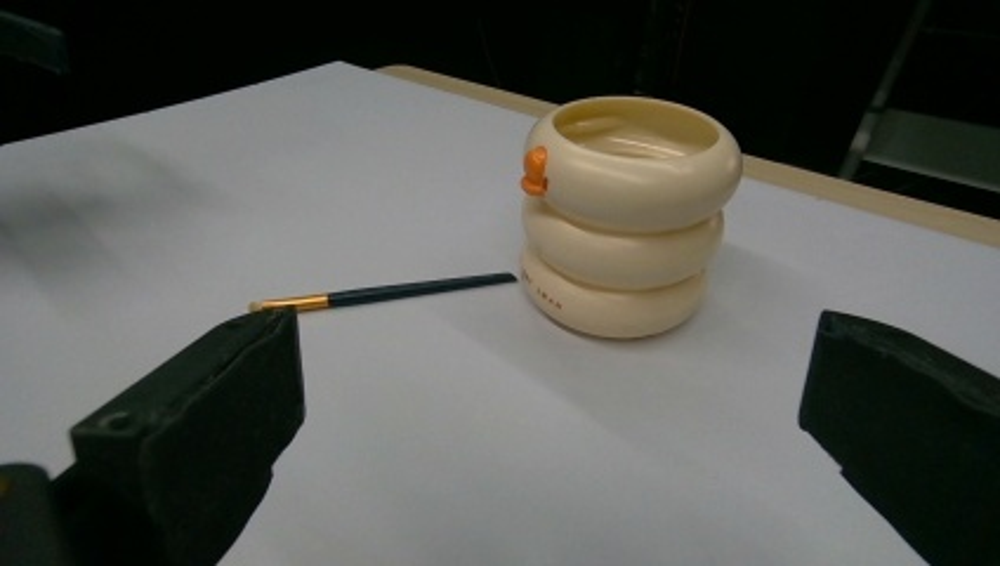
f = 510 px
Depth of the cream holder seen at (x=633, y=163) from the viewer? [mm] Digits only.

210

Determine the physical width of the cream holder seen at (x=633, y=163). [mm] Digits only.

95

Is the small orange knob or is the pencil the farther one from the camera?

pencil

